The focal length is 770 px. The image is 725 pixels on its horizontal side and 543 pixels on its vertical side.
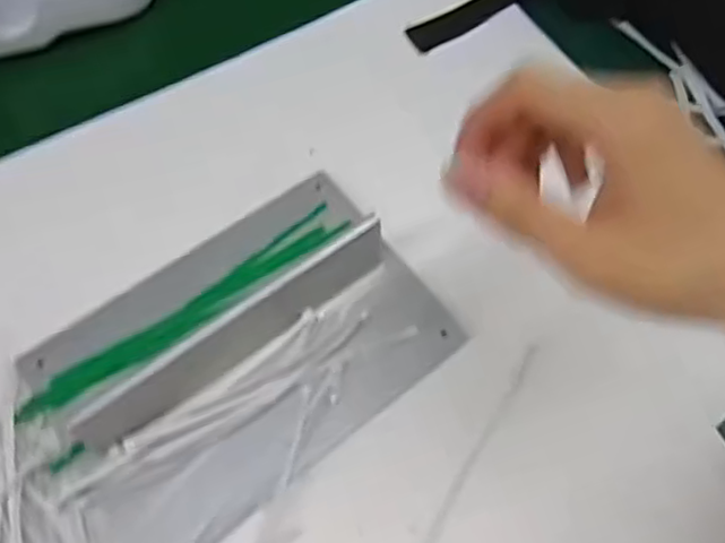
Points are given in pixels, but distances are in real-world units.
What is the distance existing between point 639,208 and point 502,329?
0.186 m

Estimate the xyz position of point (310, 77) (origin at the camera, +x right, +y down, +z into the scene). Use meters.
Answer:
(-0.037, -0.142, 0.552)

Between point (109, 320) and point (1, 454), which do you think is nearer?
point (1, 454)

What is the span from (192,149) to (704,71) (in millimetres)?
367

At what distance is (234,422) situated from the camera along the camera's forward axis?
16.03 inches

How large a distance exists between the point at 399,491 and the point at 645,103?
266 mm

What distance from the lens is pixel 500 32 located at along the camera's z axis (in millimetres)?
541

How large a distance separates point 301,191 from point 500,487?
0.208m

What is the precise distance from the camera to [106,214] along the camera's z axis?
1.745 feet

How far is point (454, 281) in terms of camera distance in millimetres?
449

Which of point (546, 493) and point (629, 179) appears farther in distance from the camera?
point (546, 493)

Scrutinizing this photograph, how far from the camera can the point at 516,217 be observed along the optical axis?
0.276 m

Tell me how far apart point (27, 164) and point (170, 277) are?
0.464 ft

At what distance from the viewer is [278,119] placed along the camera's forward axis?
55.7 cm

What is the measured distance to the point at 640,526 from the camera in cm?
40.8

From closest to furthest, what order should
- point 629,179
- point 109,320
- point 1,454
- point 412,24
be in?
point 629,179 < point 1,454 < point 109,320 < point 412,24

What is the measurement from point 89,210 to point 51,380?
0.146m

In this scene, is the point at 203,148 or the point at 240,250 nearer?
the point at 240,250

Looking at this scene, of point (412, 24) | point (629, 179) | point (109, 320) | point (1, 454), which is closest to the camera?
point (629, 179)

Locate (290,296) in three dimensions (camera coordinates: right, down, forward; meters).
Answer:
(-0.039, 0.013, 0.430)

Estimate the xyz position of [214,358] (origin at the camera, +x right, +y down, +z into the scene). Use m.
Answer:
(-0.077, 0.045, 0.418)

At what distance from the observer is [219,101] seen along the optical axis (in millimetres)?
556

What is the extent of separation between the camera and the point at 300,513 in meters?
0.427
